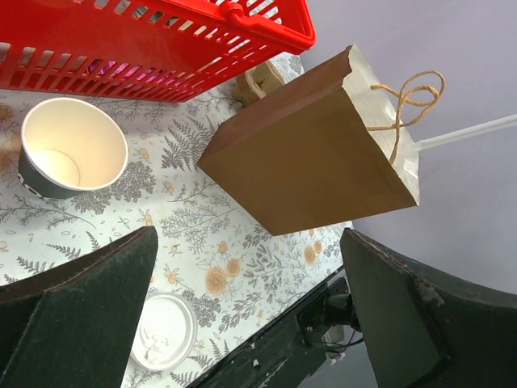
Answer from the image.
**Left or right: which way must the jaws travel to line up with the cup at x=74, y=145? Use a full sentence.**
Relative to the gripper, the cup at x=74, y=145 is on the left.

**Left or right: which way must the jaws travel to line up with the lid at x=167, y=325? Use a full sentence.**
Relative to the gripper, the lid at x=167, y=325 is on the left.

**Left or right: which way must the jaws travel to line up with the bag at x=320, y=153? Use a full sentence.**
Relative to the gripper, the bag at x=320, y=153 is on the right.

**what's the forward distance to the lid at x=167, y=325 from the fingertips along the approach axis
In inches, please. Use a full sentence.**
Measured along the approach axis, the fingertips are short of the lid at x=167, y=325 by 2.1 in.

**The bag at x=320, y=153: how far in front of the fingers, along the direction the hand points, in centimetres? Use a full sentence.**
Looking down the gripper's axis, the fingertips are behind the bag at x=320, y=153 by 23.0 cm.

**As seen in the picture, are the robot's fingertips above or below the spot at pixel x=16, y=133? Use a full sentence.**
The robot's fingertips appear below the spot at pixel x=16, y=133 in the picture.

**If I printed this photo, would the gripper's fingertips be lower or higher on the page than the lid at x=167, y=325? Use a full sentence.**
In the photo, the gripper's fingertips appear higher than the lid at x=167, y=325.

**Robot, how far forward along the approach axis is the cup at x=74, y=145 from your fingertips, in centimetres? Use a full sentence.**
Depth-wise, along the approach, the cup at x=74, y=145 lies in front of the fingers by 18.9 cm.

